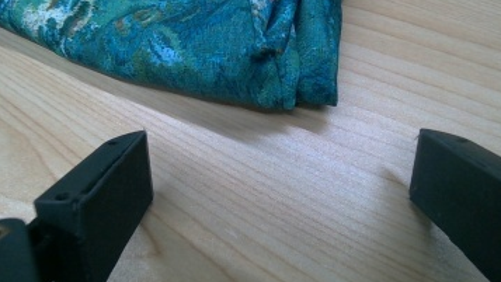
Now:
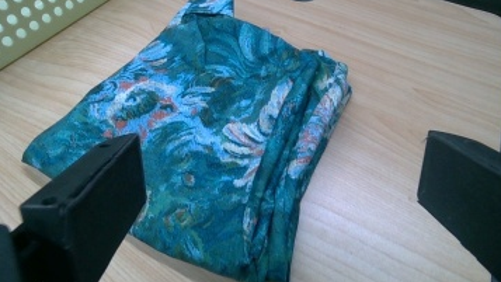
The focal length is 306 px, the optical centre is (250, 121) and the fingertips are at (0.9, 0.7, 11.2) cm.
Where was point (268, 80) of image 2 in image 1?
out of view
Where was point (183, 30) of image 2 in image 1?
out of view
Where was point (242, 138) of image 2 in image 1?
out of view
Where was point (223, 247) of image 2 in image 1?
[217, 35]
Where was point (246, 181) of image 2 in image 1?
out of view
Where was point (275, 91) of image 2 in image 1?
out of view
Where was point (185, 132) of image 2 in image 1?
out of view
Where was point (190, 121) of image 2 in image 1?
out of view
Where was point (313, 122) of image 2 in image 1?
out of view
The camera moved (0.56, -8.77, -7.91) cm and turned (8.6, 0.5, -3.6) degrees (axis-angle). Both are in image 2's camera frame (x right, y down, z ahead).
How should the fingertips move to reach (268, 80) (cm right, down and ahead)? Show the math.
Same point in image 1: out of view, so can't triangulate
Estimated depth ≈ 26.5 cm
Right of the camera = (x − centre x) × depth / focal length = (268 − 250) × 26.5 / 306 = 1.6 cm
Down from the camera = (y − centre y) × depth / focal length = (80 − 121) × 26.5 / 306 = -3.6 cm
From the fingertips = (right, down, depth) − fingertips = (1.6, -3.6, 26.5) − (0.9, 0.7, 11.2) = (0.7, -4.3, 15.3) cm
Between the fingers? no
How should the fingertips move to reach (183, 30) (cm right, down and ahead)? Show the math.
Same point in image 1: out of view, so can't triangulate
Estimated depth ≈ 29.9 cm
Right of the camera = (x − centre x) × depth / focal length = (183 − 250) × 29.9 / 306 = -6.5 cm
Down from the camera = (y − centre y) × depth / focal length = (30 − 121) × 29.9 / 306 = -8.9 cm
From the fingertips = (right, down, depth) − fingertips = (-6.5, -8.9, 29.9) − (0.9, 0.7, 11.2) = (-7.4, -9.6, 18.7) cm
Between the fingers? no
